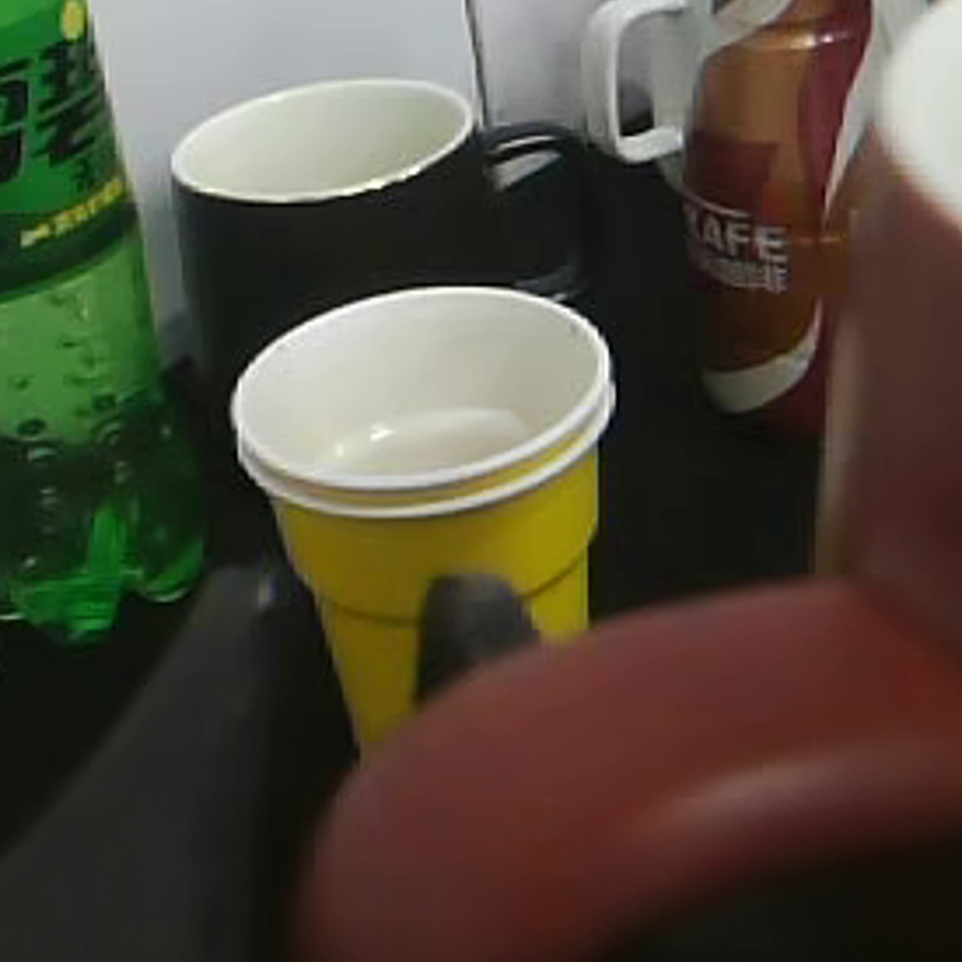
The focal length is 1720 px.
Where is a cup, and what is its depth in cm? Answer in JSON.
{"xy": [421, 432], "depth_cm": 36.2}
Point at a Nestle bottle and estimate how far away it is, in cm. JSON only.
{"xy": [785, 75], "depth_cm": 40.6}
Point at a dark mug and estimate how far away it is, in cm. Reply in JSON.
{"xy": [271, 208], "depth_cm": 41.5}
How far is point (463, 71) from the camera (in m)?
0.594
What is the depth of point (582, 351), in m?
0.331
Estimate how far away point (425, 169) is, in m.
0.422
